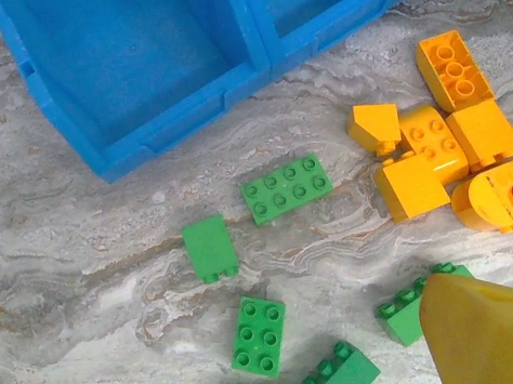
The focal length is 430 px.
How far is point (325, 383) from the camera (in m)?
0.266
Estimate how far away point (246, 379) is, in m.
0.301
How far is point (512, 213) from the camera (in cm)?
28.1
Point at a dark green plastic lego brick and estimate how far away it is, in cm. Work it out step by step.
Location: (299, 183)
Opposite edges: (248, 206), (324, 171)
Apparent size = sqrt((324 - 248)**2 + (206 - 171)**2) = 84 px
True size ~ 6.4 cm
Distance = focal length * true size / apparent size = 430 * 6.4 / 84 = 32.8 cm
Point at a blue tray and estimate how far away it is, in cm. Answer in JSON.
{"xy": [149, 2], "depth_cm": 41.0}
